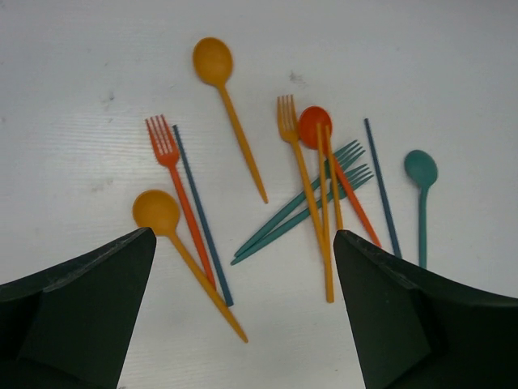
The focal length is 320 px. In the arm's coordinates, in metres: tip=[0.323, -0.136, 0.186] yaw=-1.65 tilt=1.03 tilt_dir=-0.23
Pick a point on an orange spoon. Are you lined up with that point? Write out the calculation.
Orange spoon: at (316, 115)
Spot straight below the gripper: (210, 238)
Offset right in the image ≈ 0.105 m
Offset up in the image ≈ 0.129 m
Image right, in the arm's axes = (cos(yaw), sin(yaw)) = (cos(-1.65), sin(-1.65)) = (-0.079, -0.997)
Image up, in the arm's axes = (-sin(yaw), cos(yaw)) = (0.997, -0.079)
Move = offset right · image right + offset up · image up = 0.105 · (-0.079, -0.997) + 0.129 · (0.997, -0.079) = (0.120, -0.115) m
New position = tip + move = (0.323, -0.136) + (0.120, -0.115) = (0.443, -0.251) m
Length of the move = √(0.120² + (-0.115)²) = 0.166 m
Lined up (within 0.02 m)? 0.166 ≥ 0.02, so no
